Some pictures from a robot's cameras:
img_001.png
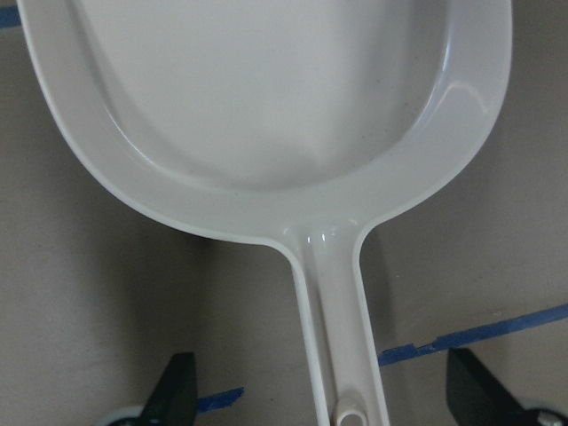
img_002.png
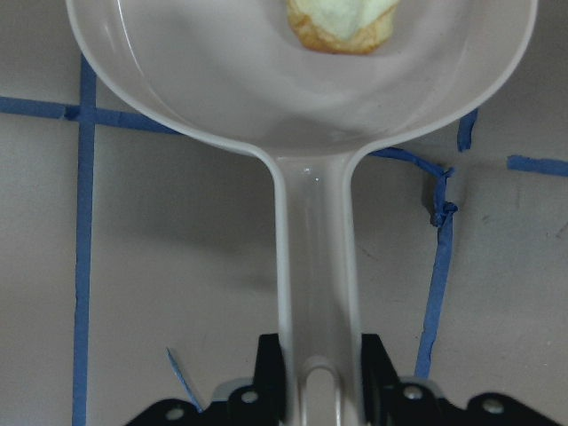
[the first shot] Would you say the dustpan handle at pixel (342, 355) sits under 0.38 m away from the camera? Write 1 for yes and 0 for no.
1
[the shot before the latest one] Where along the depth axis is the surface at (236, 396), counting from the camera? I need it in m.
0.252 m or so.
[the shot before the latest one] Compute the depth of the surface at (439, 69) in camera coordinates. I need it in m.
Around 0.230 m.
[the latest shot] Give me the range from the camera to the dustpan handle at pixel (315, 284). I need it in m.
The camera is 0.159 m from the dustpan handle at pixel (315, 284).
